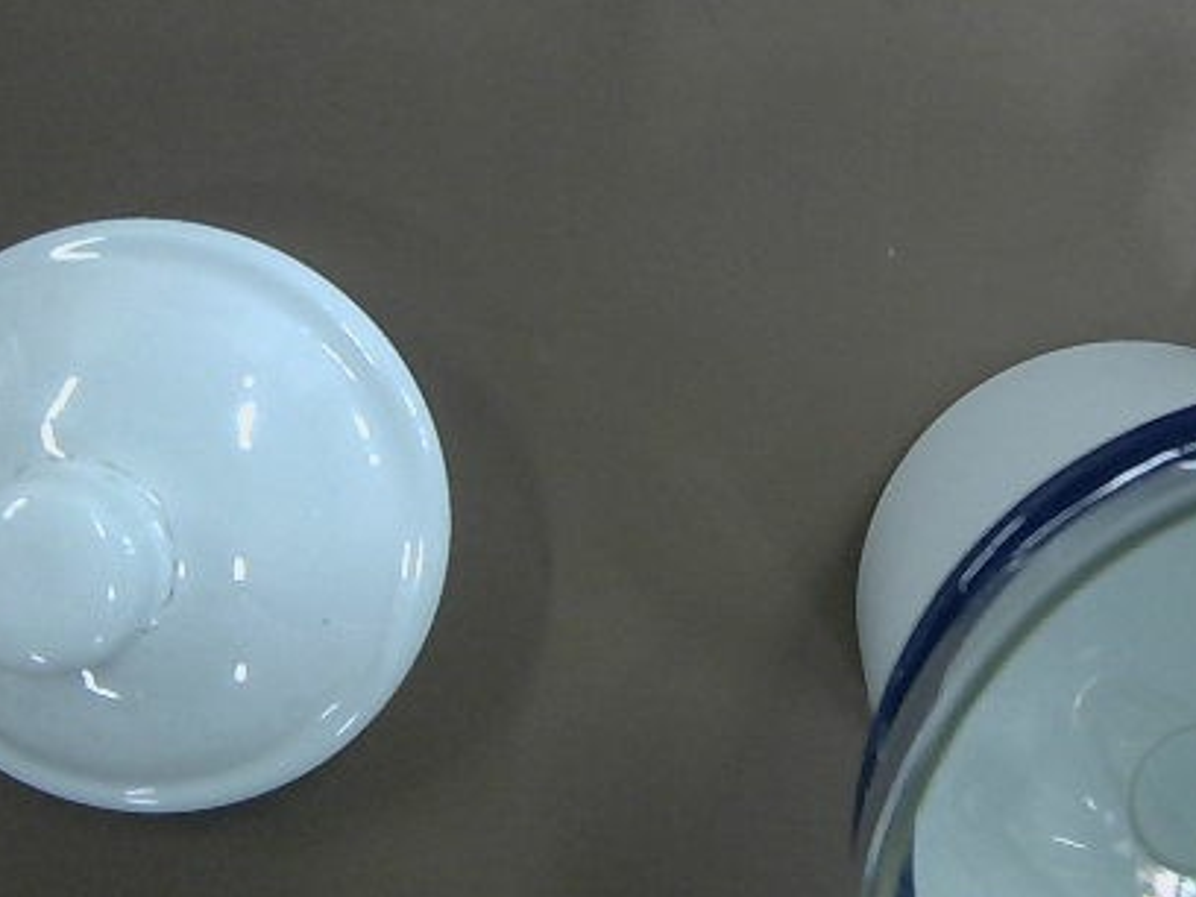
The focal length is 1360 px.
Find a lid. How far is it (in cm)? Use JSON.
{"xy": [153, 488], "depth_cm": 22.7}
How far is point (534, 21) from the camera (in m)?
0.25
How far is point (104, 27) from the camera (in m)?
0.25
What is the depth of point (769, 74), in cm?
25.0
